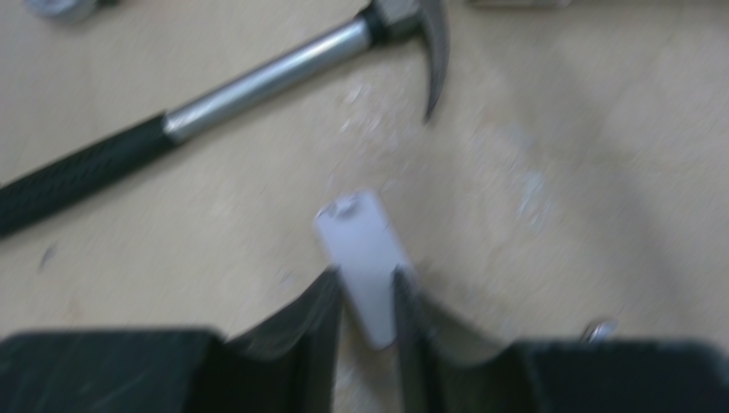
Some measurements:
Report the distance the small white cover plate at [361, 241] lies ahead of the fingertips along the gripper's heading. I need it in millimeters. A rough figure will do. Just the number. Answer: 14
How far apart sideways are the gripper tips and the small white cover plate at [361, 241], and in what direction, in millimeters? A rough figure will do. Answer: 2 left
